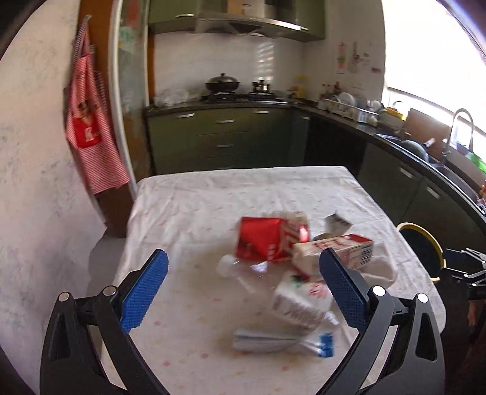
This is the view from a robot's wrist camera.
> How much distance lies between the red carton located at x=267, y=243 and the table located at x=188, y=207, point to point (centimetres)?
21.2 centimetres.
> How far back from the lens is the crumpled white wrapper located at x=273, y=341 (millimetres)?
160 millimetres.
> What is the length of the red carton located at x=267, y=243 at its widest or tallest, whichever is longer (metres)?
0.105 metres.
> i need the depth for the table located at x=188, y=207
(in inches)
15.6 inches.
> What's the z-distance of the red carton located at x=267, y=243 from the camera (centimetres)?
25.5 centimetres.
